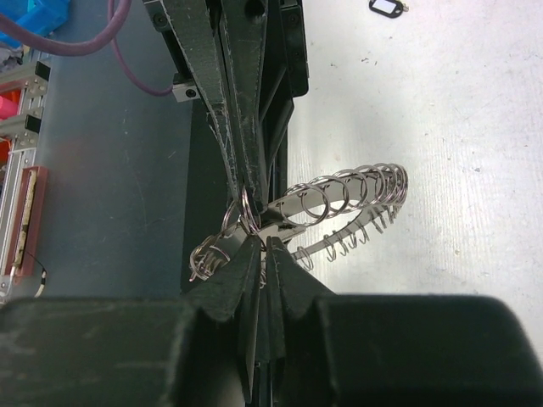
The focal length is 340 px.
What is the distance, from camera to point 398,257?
0.376m

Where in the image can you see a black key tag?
(386, 7)

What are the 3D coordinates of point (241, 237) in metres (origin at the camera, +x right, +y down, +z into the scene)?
(-0.014, 0.017, 0.160)

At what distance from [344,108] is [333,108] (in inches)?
0.62

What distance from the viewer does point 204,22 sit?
0.133 meters

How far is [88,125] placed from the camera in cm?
62.3

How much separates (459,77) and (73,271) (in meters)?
0.637

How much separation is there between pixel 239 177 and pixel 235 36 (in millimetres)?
57

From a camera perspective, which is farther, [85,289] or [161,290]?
[85,289]

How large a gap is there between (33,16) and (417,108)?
0.772 meters

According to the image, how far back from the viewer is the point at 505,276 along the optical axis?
0.334 meters

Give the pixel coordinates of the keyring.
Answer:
[345, 191]

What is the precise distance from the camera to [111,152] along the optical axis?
58.4cm

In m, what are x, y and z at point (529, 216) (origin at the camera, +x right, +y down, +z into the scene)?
(0.265, 0.015, 0.337)

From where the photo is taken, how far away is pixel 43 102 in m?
0.692

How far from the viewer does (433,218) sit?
37.0 centimetres

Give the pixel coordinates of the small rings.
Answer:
[248,215]

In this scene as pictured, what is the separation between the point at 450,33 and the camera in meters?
0.407

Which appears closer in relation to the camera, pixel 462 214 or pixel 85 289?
pixel 462 214
